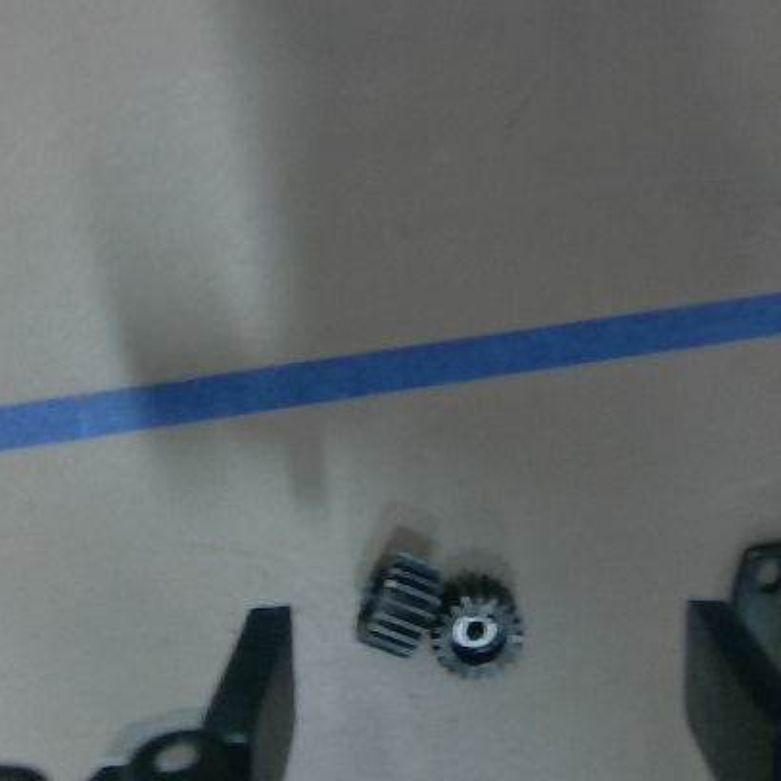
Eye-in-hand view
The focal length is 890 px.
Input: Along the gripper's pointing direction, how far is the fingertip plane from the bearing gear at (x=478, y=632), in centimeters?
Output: 4.5 centimeters.
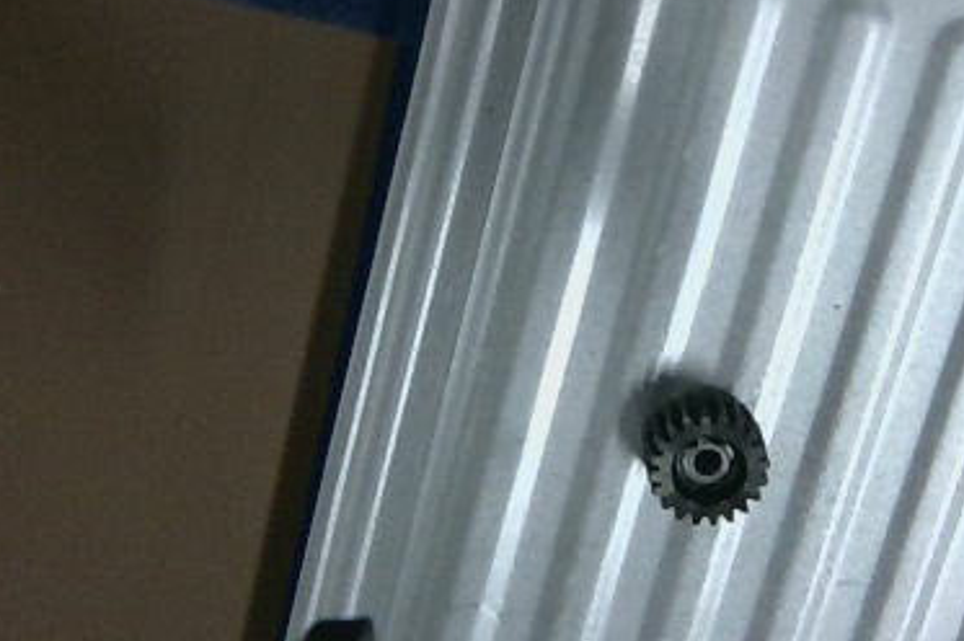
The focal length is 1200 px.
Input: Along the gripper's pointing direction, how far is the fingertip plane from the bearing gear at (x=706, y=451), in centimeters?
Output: 4.9 centimeters.
